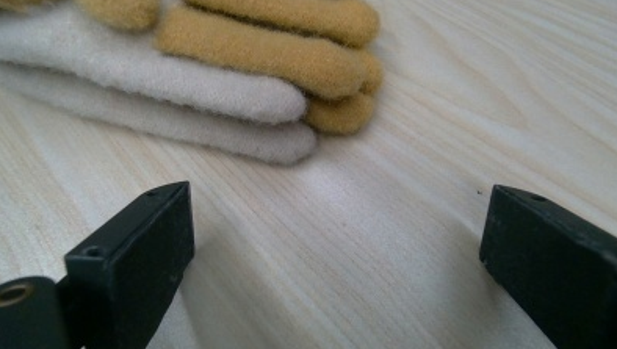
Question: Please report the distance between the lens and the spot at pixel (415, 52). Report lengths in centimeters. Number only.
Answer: 14.0

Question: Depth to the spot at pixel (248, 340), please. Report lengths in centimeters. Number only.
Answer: 9.0

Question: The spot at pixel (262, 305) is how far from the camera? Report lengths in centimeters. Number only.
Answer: 9.4

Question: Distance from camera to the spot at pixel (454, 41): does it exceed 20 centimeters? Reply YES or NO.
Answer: NO

